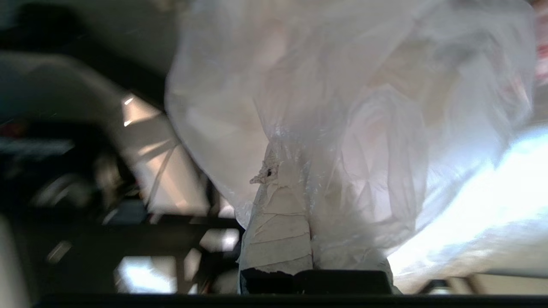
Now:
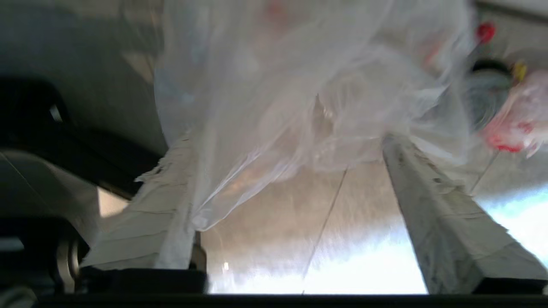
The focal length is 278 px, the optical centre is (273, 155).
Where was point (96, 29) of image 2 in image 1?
out of view
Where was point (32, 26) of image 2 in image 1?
out of view
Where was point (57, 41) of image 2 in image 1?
out of view
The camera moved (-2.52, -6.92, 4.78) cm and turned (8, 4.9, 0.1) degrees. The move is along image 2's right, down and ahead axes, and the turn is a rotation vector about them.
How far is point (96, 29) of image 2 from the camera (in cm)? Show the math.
Same point in image 1: out of view, so can't triangulate
Depth by eye ≈ 44.7 cm
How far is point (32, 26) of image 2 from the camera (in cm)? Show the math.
Same point in image 1: out of view, so can't triangulate
Depth by eye ≈ 43.4 cm
